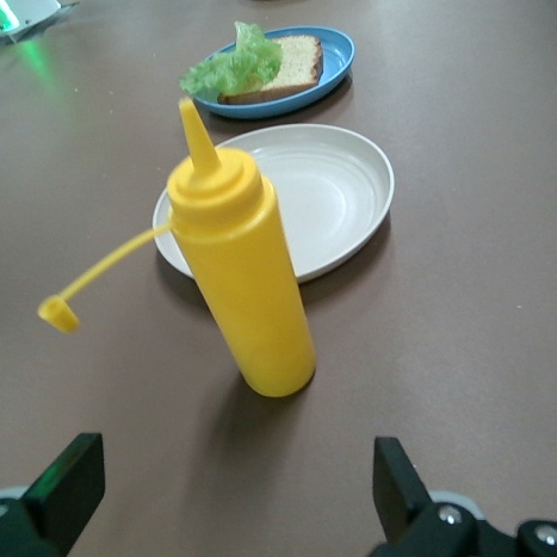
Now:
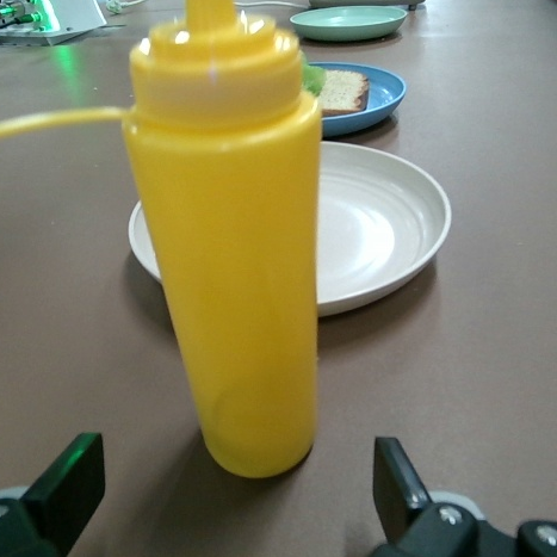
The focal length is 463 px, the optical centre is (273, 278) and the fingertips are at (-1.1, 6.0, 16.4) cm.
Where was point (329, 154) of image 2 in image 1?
[296, 134]
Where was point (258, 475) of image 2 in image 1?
[282, 394]
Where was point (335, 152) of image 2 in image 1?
[300, 134]
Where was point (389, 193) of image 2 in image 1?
[348, 162]
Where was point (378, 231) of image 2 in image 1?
[343, 197]
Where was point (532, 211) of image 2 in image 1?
[464, 155]
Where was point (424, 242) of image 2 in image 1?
[377, 204]
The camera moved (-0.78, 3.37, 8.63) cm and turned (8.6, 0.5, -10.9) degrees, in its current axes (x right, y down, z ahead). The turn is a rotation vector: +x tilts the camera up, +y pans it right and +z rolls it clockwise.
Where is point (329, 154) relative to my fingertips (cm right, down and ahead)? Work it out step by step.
Match in image 1: (296, 134)
Lens distortion: small
With the camera's turn undone = (296, 134) rotated by (-8.6, -0.5, 10.9) degrees = (311, 213)
Disparity in y = 213 - 154 = 59 px
Pixels from centre = 213 - 278 = -65 px
Depth = (focal length * move down - pixels from centre * move ahead) / disparity = (463 * 3.37 - (-65) * 8.63) / 59 = (1560.31 - (-560.95)) / 59 = 2121.26 / 59 = 36.0 cm
Right of the camera = (x - centre x) * depth / focal length = (329 - 273) * 36.0 / 463 = 4.4 cm
Down from the camera = (y - centre y) * depth / focal length = (154 - 278) * 36.0 / 463 = -9.6 cm
From the fingertips = (right, down, depth) - fingertips = (4.4, -9.6, 36.0) - (-1.1, 6.0, 16.4) = (5.5, -15.6, 19.6) cm
Would closing now pinch that exact spot? no
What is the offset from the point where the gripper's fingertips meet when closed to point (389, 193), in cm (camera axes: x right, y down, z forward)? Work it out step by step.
Match in image 1: (348, 162)
Lens distortion: small
With the camera's turn undone = (348, 162) rotated by (-8.6, -0.5, 10.9) degrees = (356, 249)
Disparity in y = 249 - 193 = 56 px
Pixels from centre = 249 - 278 = -29 px
Depth = (focal length * move down - pixels from centre * move ahead) / disparity = (463 * 3.37 - (-29) * 8.63) / 56 = (1560.31 - (-250.27)) / 56 = 1810.58 / 56 = 32.3 cm
Right of the camera = (x - centre x) * depth / focal length = (389 - 273) * 32.3 / 463 = 8.1 cm
Down from the camera = (y - centre y) * depth / focal length = (193 - 278) * 32.3 / 463 = -5.9 cm
From the fingertips = (right, down, depth) - fingertips = (8.1, -5.9, 32.3) - (-1.1, 6.0, 16.4) = (9.2, -11.9, 15.9) cm
Would closing now pinch that exact spot? no
